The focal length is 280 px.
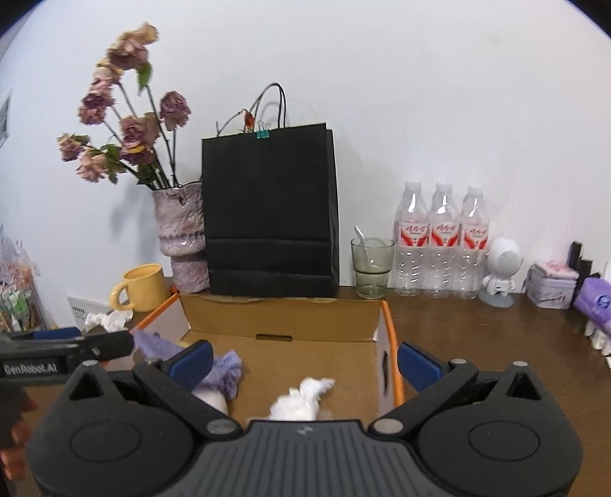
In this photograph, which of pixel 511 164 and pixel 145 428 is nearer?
pixel 145 428

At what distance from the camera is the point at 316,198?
1.499 feet

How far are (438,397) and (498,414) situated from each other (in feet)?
0.06

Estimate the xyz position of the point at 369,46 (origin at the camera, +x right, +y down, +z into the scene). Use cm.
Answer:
(12.6, -45.7, 42.0)

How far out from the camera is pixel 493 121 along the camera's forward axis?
41.3 cm

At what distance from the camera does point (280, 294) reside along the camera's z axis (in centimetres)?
53.8

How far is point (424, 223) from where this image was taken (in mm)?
490

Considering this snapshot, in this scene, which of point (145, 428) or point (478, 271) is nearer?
point (145, 428)

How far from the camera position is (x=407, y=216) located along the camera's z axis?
496mm

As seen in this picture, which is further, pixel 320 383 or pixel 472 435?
pixel 320 383

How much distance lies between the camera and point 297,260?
0.51m

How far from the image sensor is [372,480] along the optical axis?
0.04 m

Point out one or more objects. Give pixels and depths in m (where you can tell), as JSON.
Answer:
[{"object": "tin", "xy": [552, 287]}, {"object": "glass", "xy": [372, 268]}, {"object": "crumpled white tissue", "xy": [302, 398], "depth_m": 0.255}, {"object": "purple packet", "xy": [596, 302]}, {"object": "purple hat", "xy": [225, 371], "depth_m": 0.298}, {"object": "white figurine", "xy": [500, 272], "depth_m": 0.464}]

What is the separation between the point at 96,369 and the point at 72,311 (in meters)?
1.43

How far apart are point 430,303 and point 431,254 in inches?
3.73

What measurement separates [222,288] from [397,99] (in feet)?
1.70

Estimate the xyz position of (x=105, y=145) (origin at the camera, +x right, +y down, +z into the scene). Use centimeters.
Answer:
(-44.2, -28.6, 46.2)

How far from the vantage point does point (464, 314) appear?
0.46 meters
